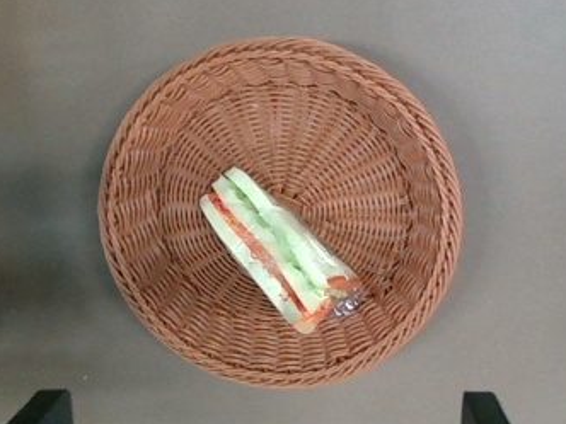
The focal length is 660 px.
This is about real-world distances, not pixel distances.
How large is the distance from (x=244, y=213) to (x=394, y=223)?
0.434 feet

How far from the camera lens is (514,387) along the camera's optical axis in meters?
0.611

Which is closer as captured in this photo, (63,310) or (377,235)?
(377,235)

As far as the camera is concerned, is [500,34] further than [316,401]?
No

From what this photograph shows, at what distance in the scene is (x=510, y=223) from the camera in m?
0.569

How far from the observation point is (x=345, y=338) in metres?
0.578

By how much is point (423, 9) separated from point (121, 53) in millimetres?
255

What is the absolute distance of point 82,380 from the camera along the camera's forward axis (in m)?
0.655

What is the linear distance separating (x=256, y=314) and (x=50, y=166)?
8.92 inches

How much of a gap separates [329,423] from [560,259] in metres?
0.265

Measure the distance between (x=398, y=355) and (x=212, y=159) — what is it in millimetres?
248

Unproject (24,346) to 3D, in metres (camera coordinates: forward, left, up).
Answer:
(0.651, 0.246, -0.129)

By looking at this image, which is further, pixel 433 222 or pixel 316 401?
pixel 316 401

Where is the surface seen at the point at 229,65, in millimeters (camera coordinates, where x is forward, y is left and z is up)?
(515, 41, 114)

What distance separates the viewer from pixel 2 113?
59.0 cm

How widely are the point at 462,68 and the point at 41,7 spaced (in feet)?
1.170

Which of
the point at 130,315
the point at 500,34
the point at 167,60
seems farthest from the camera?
the point at 130,315

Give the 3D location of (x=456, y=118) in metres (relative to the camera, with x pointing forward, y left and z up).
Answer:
(0.549, -0.146, 0.079)

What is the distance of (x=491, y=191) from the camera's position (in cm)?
56.3

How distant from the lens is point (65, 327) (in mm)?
641

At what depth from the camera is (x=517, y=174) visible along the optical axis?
1.824 feet

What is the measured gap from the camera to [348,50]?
21.39 inches

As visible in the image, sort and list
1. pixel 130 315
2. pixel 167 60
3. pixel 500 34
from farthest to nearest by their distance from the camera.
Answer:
pixel 130 315 → pixel 167 60 → pixel 500 34
